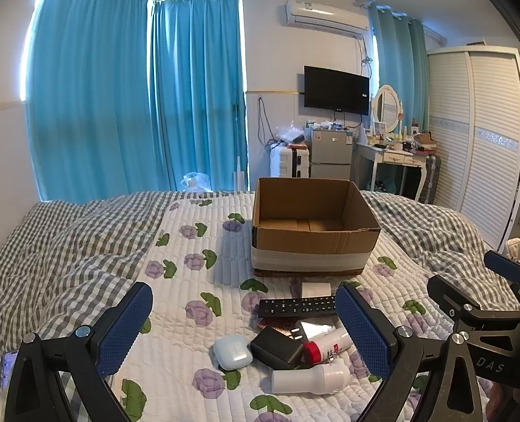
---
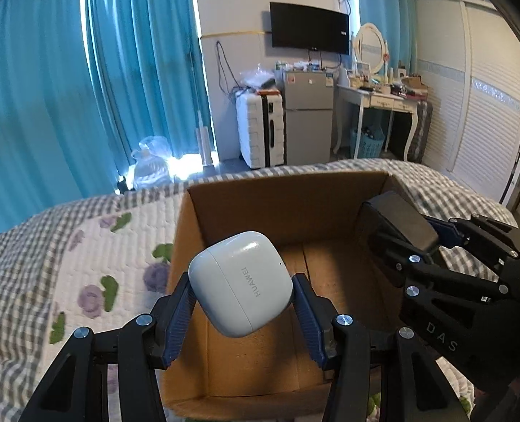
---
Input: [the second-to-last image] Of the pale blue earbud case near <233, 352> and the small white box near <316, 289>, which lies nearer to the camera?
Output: the pale blue earbud case
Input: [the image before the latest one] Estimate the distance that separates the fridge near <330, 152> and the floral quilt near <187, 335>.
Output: 1.889 m
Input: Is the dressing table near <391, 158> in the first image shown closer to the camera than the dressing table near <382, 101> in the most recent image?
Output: no
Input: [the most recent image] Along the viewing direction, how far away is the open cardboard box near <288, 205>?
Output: 0.231 m
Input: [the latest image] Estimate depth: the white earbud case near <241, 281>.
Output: 0.096 m
